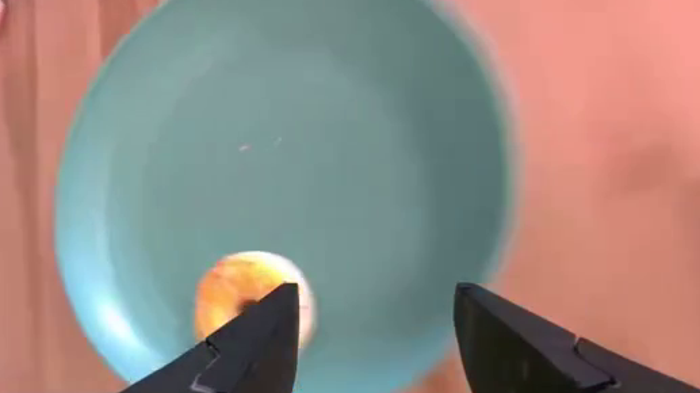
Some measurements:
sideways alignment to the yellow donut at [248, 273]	Left 1.9 inches
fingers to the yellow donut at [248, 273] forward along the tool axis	2.5 inches
